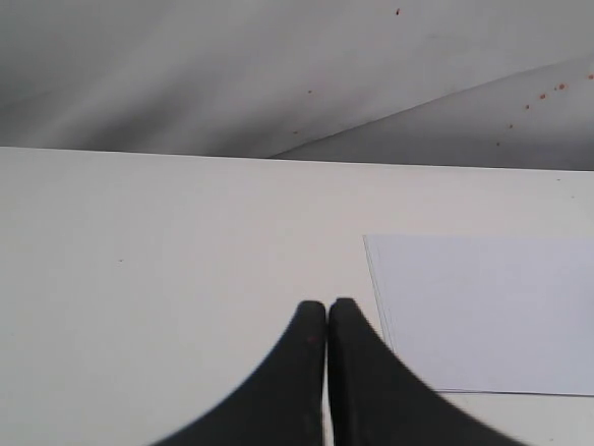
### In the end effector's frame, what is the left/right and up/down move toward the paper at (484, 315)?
The gripper should go 139 mm to the right and 159 mm down.

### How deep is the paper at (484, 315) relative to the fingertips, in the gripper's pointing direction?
Close to 283 mm.

